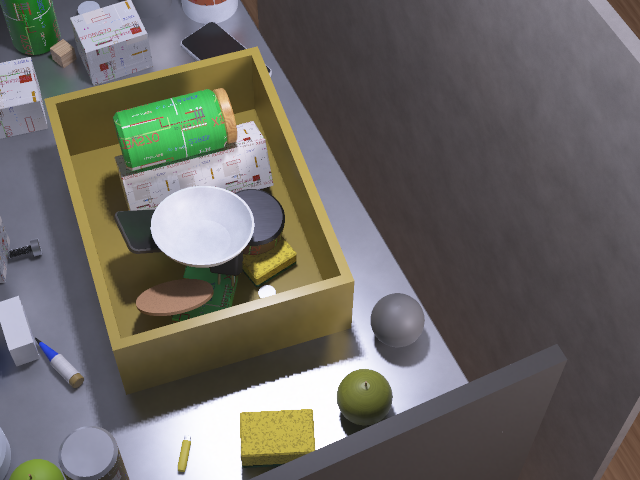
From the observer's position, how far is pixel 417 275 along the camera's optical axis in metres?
2.35

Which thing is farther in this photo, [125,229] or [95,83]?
[95,83]

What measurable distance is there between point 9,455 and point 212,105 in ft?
1.65

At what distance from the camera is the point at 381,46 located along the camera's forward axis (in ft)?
6.76

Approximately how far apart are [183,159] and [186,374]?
0.29m

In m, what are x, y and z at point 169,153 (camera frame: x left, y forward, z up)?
(0.195, 1.502, 0.112)

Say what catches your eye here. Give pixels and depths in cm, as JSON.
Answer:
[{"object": "marker", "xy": [62, 366], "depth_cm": 145.5}, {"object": "bowl", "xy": [202, 226], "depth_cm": 150.4}]

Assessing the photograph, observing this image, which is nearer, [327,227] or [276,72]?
[327,227]

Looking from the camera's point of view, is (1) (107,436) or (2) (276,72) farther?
(2) (276,72)

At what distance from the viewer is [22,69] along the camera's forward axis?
5.444 ft

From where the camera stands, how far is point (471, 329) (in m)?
2.16

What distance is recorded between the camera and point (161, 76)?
158.1 cm

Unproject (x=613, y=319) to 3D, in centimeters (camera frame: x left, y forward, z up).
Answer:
(-40.7, 160.9, -11.0)

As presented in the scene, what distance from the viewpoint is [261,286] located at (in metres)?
1.54

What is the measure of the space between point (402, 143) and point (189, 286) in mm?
767

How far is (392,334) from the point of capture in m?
1.45

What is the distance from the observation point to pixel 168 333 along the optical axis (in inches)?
53.83

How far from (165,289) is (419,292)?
3.193 ft
